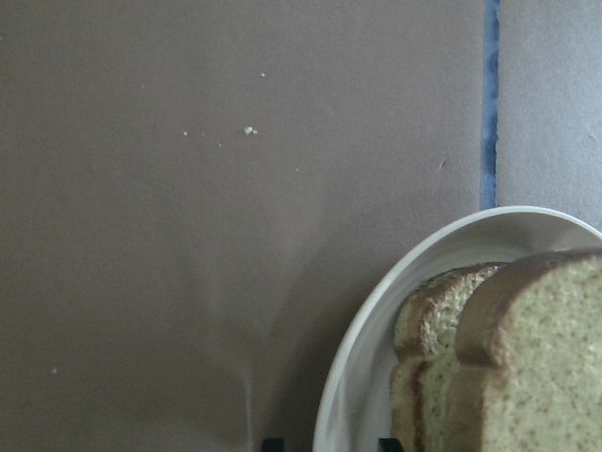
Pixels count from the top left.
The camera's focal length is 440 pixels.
Roughly how far is the surface at x=94, y=75 from the surface at x=125, y=40 in the actual scene? (Unit: mm)
about 18 millimetres
Could you work out the distance between the surface at x=23, y=314 and the surface at x=526, y=309? (Unit: mm)
about 163 millimetres
Estimate how far from the lens the surface at x=23, y=314 is. (Unit: mm)
about 144 millimetres
Estimate the distance that separates the surface at x=150, y=423 and the surface at x=562, y=48. (Unit: mm)
about 282 millimetres
Is the surface at x=150, y=423 out past 380 millimetres from the camera? Reply YES or NO.
NO
If I'm looking through this camera, how far away is the surface at x=125, y=40? (Unit: mm)
about 161 millimetres
Give me the range from the camera to the surface at x=131, y=216. (Unit: mm)
about 158 millimetres
Camera distance of the surface at x=562, y=48? (Unit: mm)
about 248 millimetres
